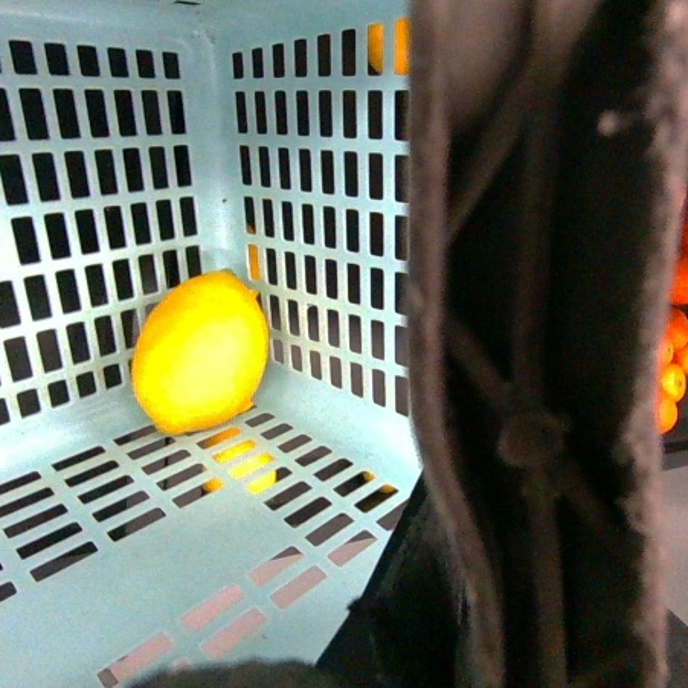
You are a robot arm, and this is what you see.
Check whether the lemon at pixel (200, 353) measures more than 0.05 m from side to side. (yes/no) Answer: Yes.
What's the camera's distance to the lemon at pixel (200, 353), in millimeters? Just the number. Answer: 289
